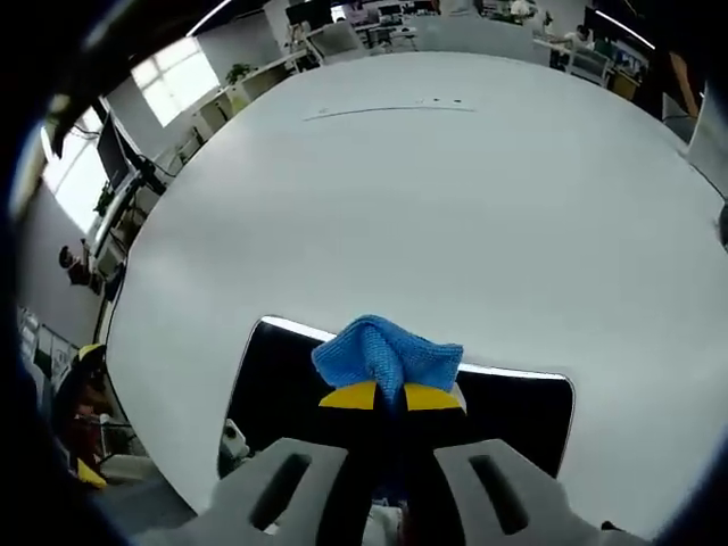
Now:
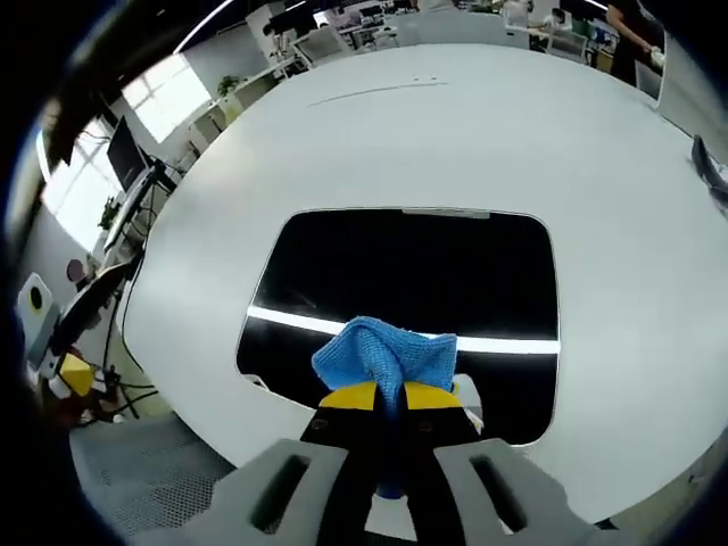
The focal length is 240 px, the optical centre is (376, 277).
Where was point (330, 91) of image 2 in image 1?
[334, 102]
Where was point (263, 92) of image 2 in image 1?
[271, 85]
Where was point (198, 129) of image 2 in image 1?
[203, 116]
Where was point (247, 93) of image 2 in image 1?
[255, 84]
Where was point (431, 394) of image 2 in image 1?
on the gripper
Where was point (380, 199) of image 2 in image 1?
hidden
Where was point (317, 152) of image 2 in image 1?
[306, 204]
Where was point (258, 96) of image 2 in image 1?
[266, 88]
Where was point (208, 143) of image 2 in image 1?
[210, 135]
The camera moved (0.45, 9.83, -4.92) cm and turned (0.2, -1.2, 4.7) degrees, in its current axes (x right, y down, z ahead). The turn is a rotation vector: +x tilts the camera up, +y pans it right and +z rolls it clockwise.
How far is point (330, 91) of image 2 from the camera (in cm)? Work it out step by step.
Match in image 1: (334, 102)
Lens distortion: too large to triangulate
Depth ≈ 44.2 cm
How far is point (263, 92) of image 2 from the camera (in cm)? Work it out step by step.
Match in image 1: (271, 85)
Lens distortion: too large to triangulate
Depth ≈ 270.8 cm
